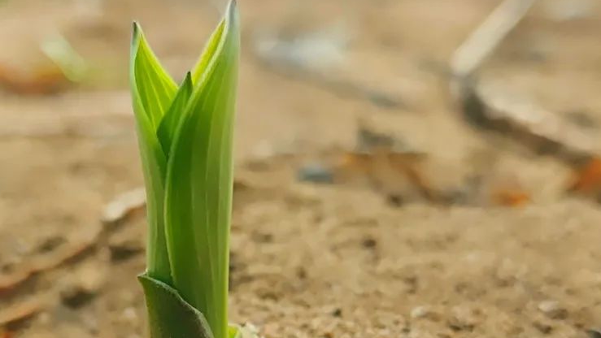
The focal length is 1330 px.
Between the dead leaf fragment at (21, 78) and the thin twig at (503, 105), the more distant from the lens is the dead leaf fragment.
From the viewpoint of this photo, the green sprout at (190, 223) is 19.5 centimeters away.
